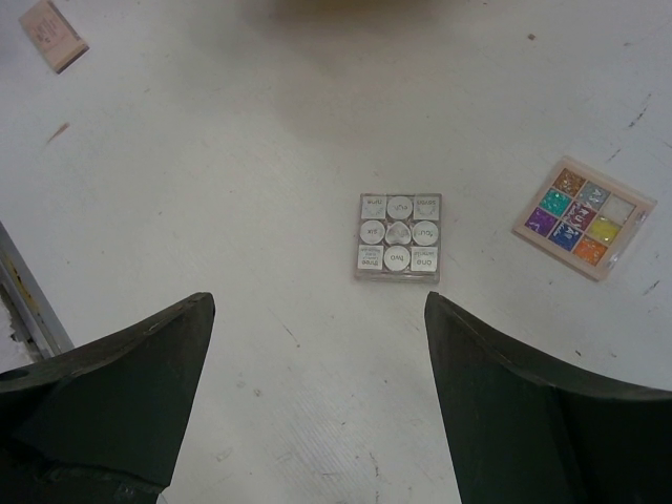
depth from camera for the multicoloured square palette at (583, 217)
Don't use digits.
Thirty centimetres.
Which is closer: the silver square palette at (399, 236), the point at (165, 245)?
The silver square palette at (399, 236).
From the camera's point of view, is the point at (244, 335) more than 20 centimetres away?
Yep.
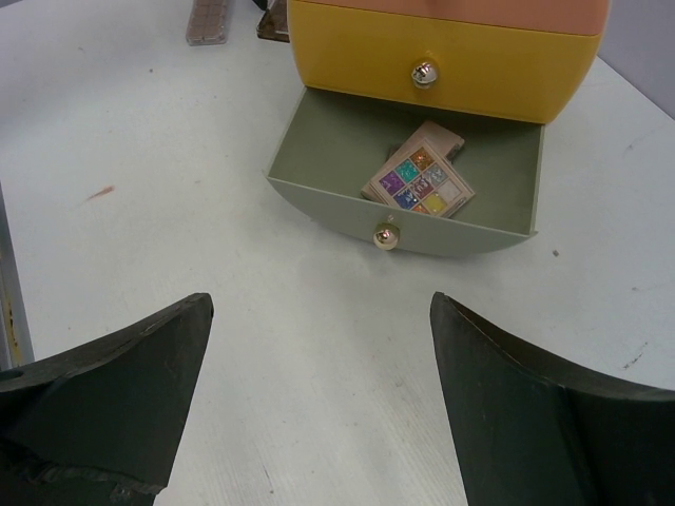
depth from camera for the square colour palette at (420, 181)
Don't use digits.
Thirty-eight centimetres.
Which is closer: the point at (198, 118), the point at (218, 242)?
The point at (218, 242).
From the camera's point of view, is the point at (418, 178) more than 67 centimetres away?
Nope.
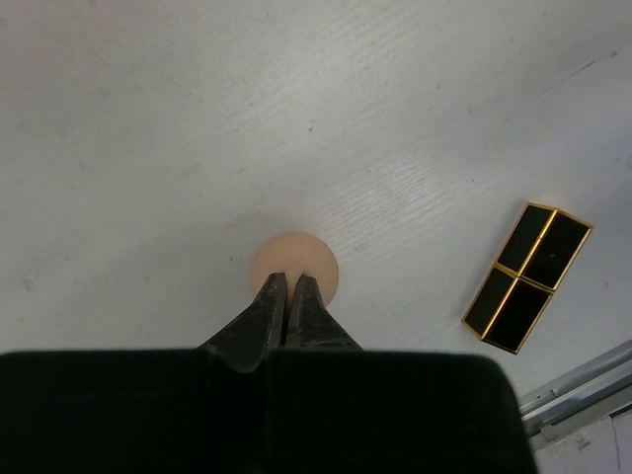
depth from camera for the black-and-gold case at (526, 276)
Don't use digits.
Nineteen centimetres.
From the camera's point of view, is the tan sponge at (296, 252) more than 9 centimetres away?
Yep.
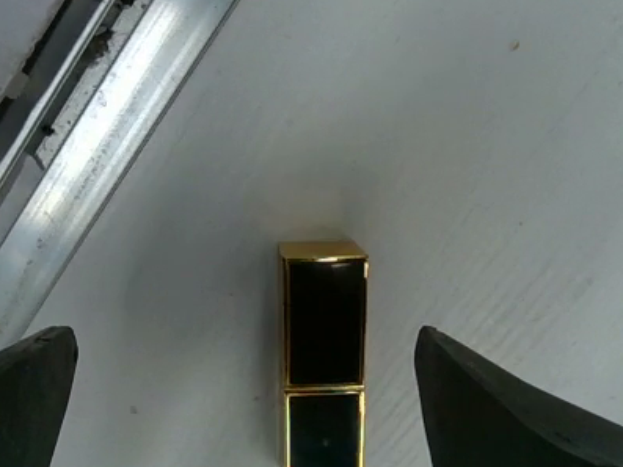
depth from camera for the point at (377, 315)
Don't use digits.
Nineteen centimetres.
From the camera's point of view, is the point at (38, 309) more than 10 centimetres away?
Yep.
